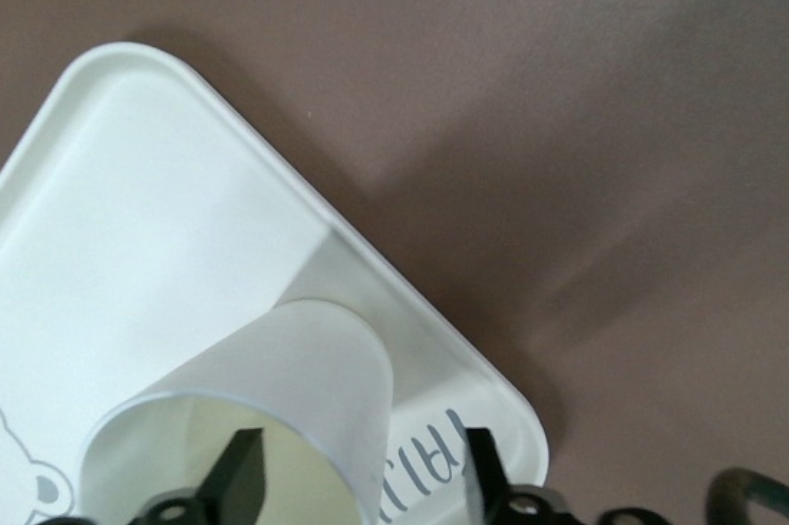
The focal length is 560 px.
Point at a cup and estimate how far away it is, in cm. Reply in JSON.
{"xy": [304, 376], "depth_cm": 14.3}
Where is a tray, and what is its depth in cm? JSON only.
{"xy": [142, 225], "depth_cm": 20.5}
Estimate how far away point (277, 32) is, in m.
0.18
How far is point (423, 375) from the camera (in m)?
0.20
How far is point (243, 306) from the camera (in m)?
0.21
